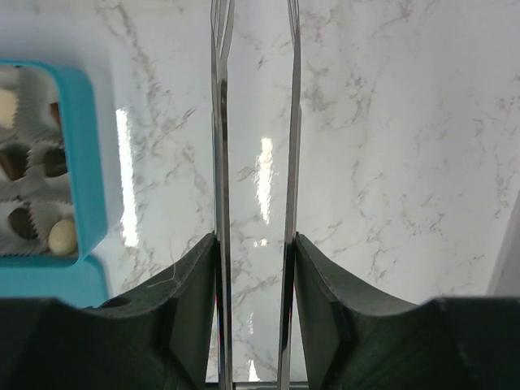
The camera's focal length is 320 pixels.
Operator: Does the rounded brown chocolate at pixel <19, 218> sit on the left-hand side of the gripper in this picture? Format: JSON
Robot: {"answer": true}
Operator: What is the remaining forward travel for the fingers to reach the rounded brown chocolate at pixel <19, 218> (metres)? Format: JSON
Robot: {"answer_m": 0.114}
